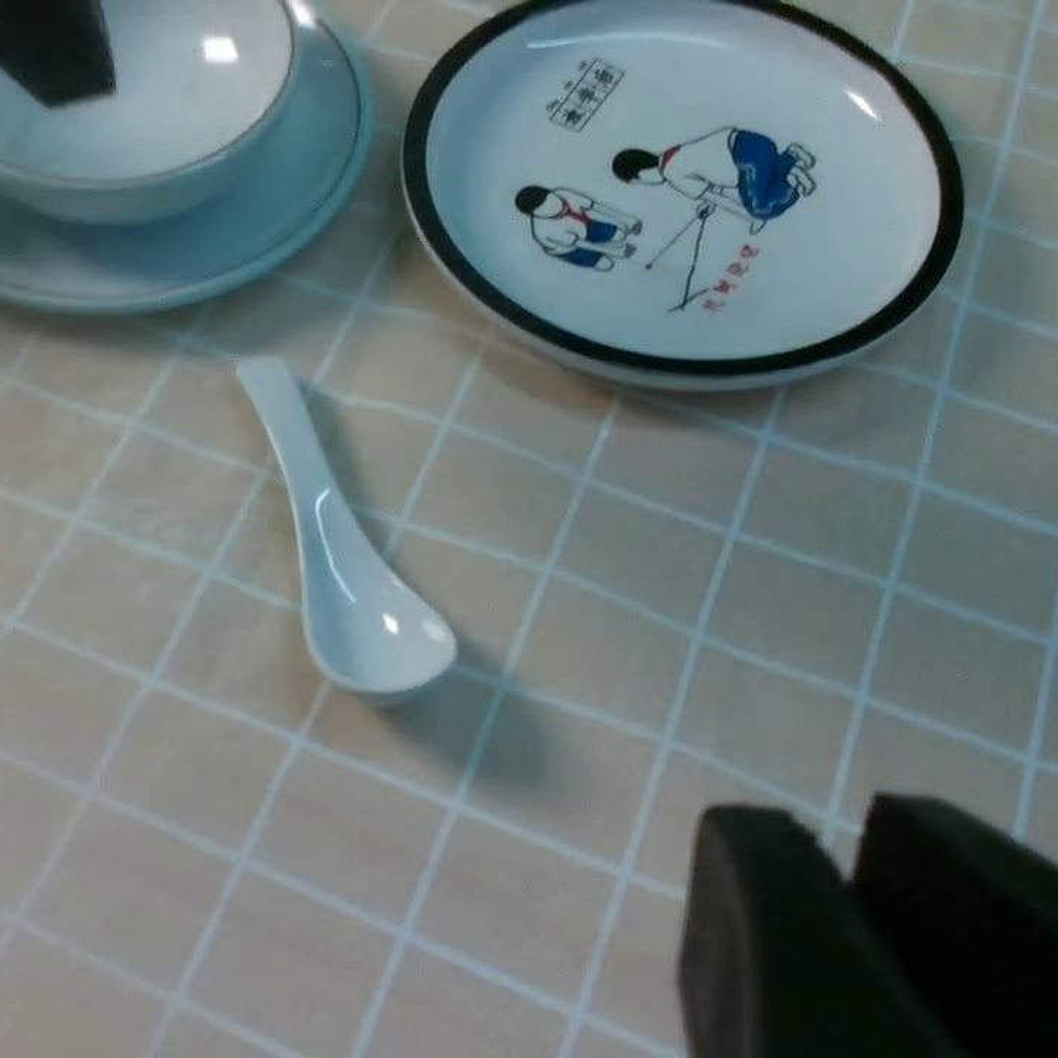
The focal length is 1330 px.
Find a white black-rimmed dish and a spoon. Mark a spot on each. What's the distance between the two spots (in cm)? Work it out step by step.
White black-rimmed dish: pixel (685, 181), depth ≈ 49.1 cm
Spoon: pixel (378, 637), depth ≈ 40.1 cm
Gap in the image plane ≈ 19.9 cm
Depth gap = 49.1 - 40.1 = 9.0 cm
Distance = √(gap in the image plane² + depth gap²) = √(19.9² + 9.0²) = 21.8 cm
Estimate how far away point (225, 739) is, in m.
0.388
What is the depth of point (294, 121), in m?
0.497
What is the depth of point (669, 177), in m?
0.493
